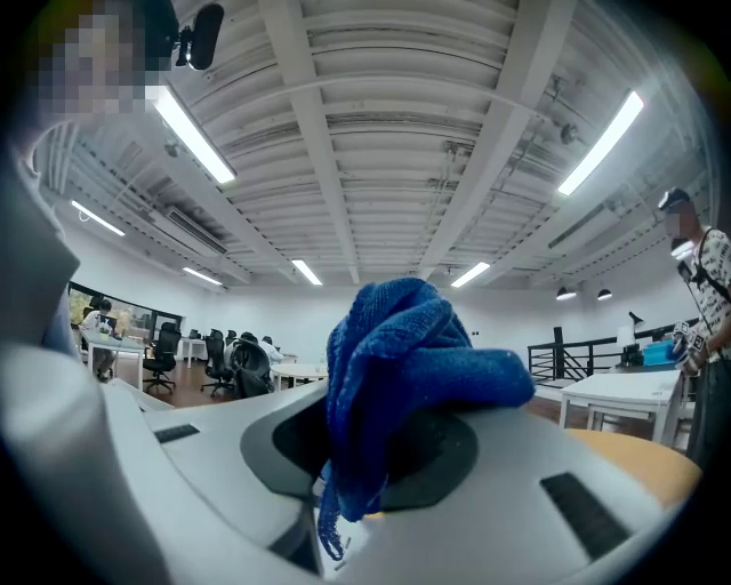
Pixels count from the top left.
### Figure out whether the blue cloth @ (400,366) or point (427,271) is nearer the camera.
The blue cloth @ (400,366)

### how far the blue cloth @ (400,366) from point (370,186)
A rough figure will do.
2.1 meters

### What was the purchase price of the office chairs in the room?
The purchase price of the chairs cannot be determined from the photo.

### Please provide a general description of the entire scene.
The photo shows a wide, fisheye view of an indoor workspace with white walls, an exposed ceiling and long lights. A bunched blue cloth is prominent in the foreground, with white tables and black office chairs farther back. Several people are present, including one at the left edge and one standing at the right.

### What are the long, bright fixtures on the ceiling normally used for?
They are normally used to illuminate the room.

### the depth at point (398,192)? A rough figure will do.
1.9 meters

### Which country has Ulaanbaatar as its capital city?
Ulaanbaatar is the capital city of Mongolia.

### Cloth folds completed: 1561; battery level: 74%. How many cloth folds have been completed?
A total of 1561 cloth folds have been completed.

